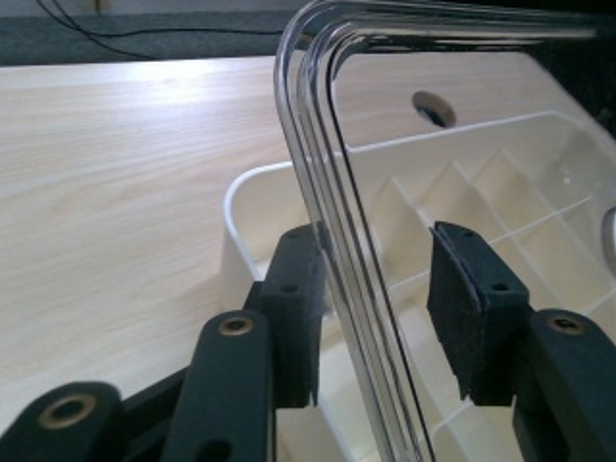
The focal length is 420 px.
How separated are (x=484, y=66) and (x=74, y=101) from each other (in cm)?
42.9

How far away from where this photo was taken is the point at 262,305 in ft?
0.24

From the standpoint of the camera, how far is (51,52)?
1.12 m

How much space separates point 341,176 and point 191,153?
0.673 ft

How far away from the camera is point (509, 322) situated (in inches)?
2.75

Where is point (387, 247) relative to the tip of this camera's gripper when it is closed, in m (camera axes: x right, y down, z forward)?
(0.035, 0.003, 0.158)

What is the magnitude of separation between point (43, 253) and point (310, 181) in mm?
182

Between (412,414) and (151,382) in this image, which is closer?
(412,414)

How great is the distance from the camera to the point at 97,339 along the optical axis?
0.671ft

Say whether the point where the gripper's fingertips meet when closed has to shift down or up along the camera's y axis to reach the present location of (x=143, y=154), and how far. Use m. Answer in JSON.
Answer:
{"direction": "up", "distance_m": 0.055}

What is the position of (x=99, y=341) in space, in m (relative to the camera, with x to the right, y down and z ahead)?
(-0.098, 0.052, 0.204)

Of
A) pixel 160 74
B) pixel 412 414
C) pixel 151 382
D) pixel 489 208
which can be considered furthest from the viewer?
pixel 160 74

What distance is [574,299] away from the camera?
28.2 cm

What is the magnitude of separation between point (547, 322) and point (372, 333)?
0.127 ft

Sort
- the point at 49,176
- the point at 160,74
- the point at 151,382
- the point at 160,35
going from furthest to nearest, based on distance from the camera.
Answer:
the point at 160,35
the point at 160,74
the point at 49,176
the point at 151,382

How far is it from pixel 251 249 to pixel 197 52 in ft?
4.09

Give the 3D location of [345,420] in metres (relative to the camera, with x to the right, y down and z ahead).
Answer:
(0.019, 0.097, 0.212)

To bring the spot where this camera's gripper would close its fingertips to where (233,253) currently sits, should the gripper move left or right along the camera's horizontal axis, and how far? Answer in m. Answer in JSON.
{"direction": "left", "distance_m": 0.048}

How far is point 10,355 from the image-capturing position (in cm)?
19.1

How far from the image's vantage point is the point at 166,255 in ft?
0.78

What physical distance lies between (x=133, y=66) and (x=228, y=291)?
197 mm

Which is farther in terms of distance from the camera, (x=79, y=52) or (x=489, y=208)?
(x=79, y=52)

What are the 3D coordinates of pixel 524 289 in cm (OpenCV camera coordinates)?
(3.8, 1.0, 7.0)

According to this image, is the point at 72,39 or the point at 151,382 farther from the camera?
the point at 72,39

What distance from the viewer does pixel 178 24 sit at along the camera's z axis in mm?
1347

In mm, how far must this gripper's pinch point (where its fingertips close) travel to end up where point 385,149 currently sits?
129

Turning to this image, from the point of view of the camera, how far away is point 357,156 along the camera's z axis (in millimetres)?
219
